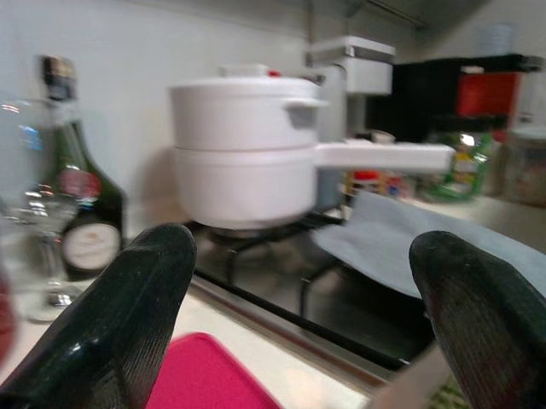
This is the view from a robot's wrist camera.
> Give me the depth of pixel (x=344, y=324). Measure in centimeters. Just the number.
29.4
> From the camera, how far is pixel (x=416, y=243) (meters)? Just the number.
0.097
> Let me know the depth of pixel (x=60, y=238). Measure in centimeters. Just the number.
35.5
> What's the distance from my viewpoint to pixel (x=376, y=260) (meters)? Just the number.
0.316
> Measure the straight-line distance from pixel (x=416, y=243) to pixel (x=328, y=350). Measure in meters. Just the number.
0.200
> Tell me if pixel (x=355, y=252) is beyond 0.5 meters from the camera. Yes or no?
No
